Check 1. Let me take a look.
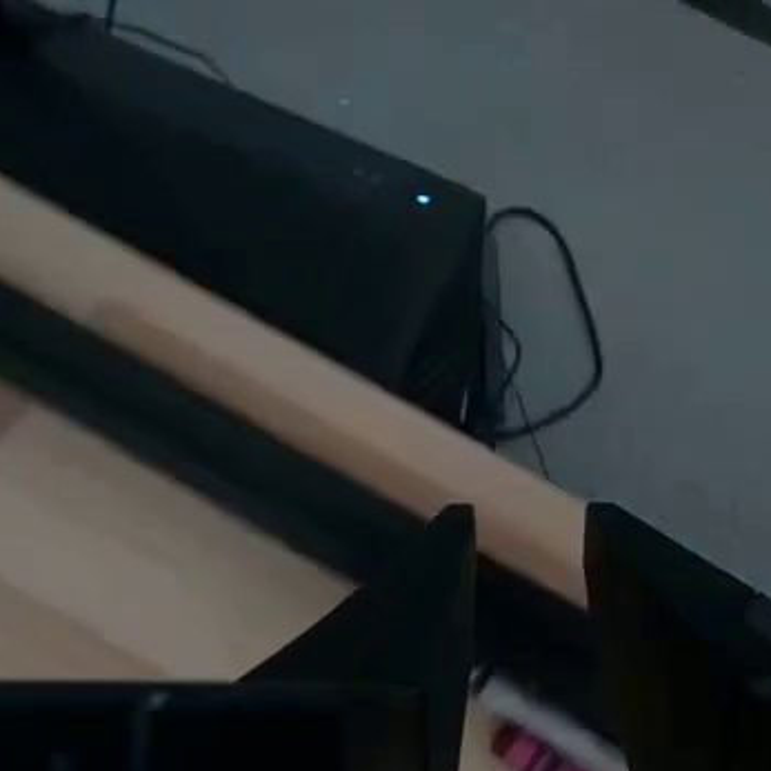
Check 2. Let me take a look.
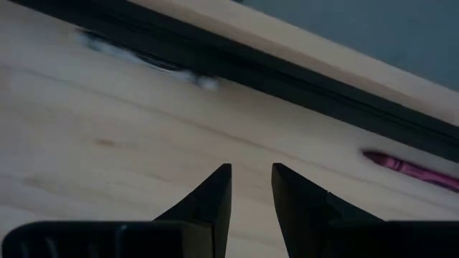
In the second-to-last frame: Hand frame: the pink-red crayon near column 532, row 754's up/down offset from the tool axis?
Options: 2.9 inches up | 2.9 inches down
2.9 inches down
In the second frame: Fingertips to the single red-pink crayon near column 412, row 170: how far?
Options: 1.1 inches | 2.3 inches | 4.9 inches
4.9 inches
